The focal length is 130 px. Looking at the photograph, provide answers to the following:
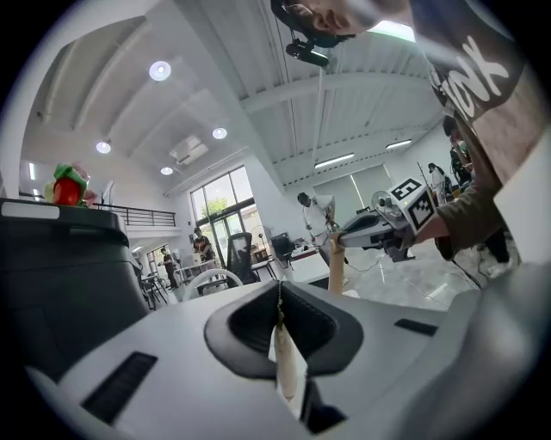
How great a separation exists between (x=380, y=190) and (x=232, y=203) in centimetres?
660.8

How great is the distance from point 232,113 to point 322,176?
4450 mm

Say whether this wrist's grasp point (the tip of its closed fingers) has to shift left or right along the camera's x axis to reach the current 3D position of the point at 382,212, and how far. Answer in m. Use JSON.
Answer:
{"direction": "right", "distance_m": 0.210}

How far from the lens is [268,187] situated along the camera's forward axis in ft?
17.42

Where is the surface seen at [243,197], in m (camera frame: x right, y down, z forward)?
(-1.481, -1.024, 5.679)

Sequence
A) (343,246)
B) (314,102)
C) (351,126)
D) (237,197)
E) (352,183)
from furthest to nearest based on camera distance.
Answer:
1. (237,197)
2. (352,183)
3. (351,126)
4. (314,102)
5. (343,246)

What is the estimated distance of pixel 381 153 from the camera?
4436mm

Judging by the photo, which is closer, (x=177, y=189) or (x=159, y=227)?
(x=159, y=227)

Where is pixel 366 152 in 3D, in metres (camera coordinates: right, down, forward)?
(3.461, -2.602, 4.076)

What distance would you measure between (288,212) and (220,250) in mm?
3620

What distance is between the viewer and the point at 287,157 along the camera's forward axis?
125.82 inches

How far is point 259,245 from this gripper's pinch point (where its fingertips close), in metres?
5.21

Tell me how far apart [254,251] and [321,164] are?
12.336 feet

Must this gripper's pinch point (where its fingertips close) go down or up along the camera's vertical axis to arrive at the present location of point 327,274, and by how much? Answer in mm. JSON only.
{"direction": "down", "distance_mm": 390}

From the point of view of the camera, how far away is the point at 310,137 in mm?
2577

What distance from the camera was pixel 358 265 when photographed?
8.242ft

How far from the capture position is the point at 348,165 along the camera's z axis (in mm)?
4822

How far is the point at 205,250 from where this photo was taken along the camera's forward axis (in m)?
3.46

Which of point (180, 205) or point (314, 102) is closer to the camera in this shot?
point (314, 102)

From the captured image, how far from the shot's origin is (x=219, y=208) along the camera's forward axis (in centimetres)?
589.1

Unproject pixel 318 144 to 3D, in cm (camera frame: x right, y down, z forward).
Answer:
(106.7, -192.3, 295.8)

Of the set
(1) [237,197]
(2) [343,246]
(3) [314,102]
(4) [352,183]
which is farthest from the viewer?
(1) [237,197]

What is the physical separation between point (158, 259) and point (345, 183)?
955.9 cm

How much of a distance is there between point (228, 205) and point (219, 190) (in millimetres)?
990

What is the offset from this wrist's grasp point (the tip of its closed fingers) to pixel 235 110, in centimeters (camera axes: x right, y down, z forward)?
(-49.9, -137.9, 114.3)

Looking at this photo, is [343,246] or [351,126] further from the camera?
[351,126]

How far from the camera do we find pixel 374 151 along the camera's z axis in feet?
13.57
